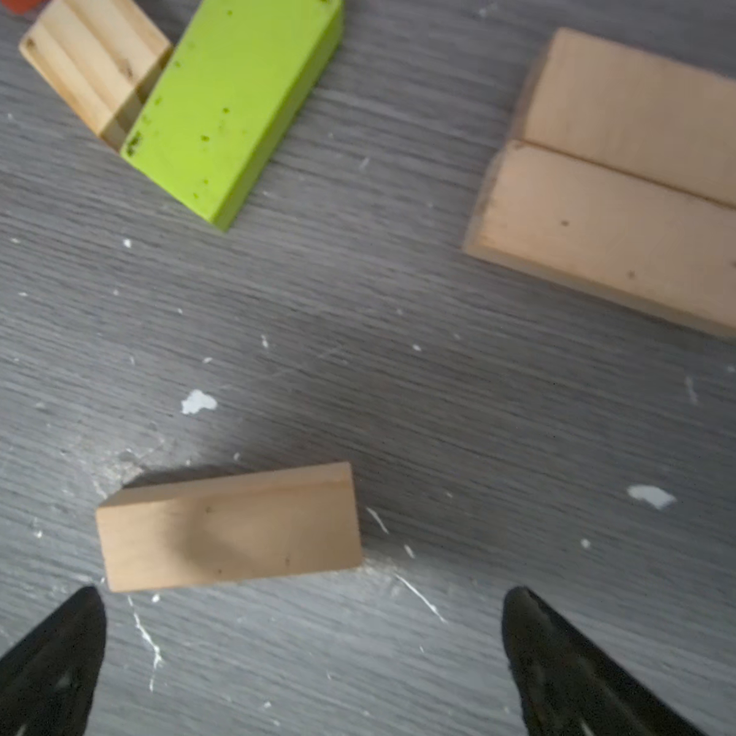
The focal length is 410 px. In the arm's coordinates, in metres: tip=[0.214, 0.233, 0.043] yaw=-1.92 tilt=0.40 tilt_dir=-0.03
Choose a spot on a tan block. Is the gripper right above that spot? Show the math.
Tan block: at (263, 525)
Spot straight below the gripper: (314, 566)
Gap right in the image ≈ -0.013 m
Gap up in the image ≈ 0.010 m
Image right, in the arm's axes = (cos(yaw), sin(yaw)) = (cos(-1.92), sin(-1.92)) = (-0.342, -0.940)
Image up, in the arm's axes = (-sin(yaw), cos(yaw)) = (0.940, -0.342)
Move = gap right × image right + gap up × image up = -0.013 × (-0.342, -0.940) + 0.010 × (0.940, -0.342) = (0.014, 0.009) m
New position = tip + move = (0.214, 0.233) + (0.014, 0.009) = (0.228, 0.242) m
Distance to move = √(0.014² + 0.009²) = 0.017 m
Lined up (within 0.02 m)? 0.017 < 0.02, so yes
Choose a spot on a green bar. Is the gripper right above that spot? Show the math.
Green bar: at (254, 49)
Spot straight below the gripper: (314, 566)
Gap right in the image ≈ -0.015 m
Gap up in the image ≈ 0.122 m
Image right, in the arm's axes = (cos(yaw), sin(yaw)) = (cos(-1.92), sin(-1.92)) = (-0.342, -0.940)
Image up, in the arm's axes = (-sin(yaw), cos(yaw)) = (0.940, -0.342)
Move = gap right × image right + gap up × image up = -0.015 × (-0.342, -0.940) + 0.122 × (0.940, -0.342) = (0.120, -0.028) m
New position = tip + move = (0.214, 0.233) + (0.120, -0.028) = (0.334, 0.205) m
Distance to move = √(0.120² + (-0.028)²) = 0.123 m
Lined up (within 0.02 m)? 0.123 ≥ 0.02, so no
